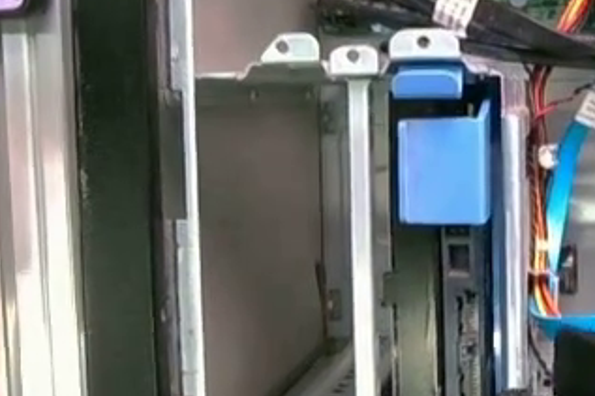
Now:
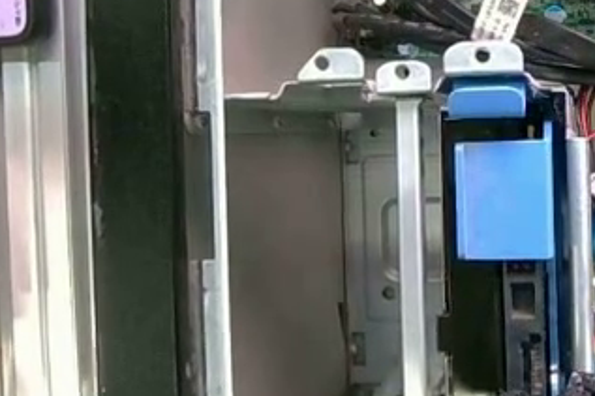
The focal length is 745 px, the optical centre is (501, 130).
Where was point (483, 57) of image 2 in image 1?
[424, 43]
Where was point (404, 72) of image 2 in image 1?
[355, 56]
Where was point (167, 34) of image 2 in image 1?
[143, 21]
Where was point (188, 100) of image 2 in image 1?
[162, 78]
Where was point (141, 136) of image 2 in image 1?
[121, 110]
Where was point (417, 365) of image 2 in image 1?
[366, 316]
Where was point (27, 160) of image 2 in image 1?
[26, 125]
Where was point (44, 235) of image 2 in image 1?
[43, 196]
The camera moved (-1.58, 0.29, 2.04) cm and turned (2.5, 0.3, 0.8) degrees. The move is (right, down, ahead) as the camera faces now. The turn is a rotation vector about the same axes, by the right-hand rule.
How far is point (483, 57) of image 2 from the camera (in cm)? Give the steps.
Match in image 1: (424, 43)
Lens distortion: small
Without the rotation = (424, 43) rotated by (-2.5, -0.3, -0.8) degrees = (419, 77)
Parallax in x = 419 - 483 = -64 px
Pixels from centre = 419 - 501 = -82 px
Depth = (focal length * move right - pixels from centre * move ahead) / parallax = (745 * (-1.58) - (-82) * 2.04) / (-64) = (-1177.1 - (-167.28)) / (-64) = -1009.82 / (-64) = 15.8 cm
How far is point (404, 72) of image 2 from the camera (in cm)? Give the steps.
Match in image 1: (355, 56)
Lens distortion: small
Without the rotation = (355, 56) rotated by (-2.5, -0.3, -0.8) degrees = (351, 91)
Parallax in x = 351 - 404 = -53 px
Pixels from centre = 351 - 501 = -150 px
Depth = (focal length * move right - pixels from centre * move ahead) / parallax = (745 * (-1.58) - (-150) * 2.04) / (-53) = (-1177.1 - (-306)) / (-53) = -871.1 / (-53) = 16.4 cm
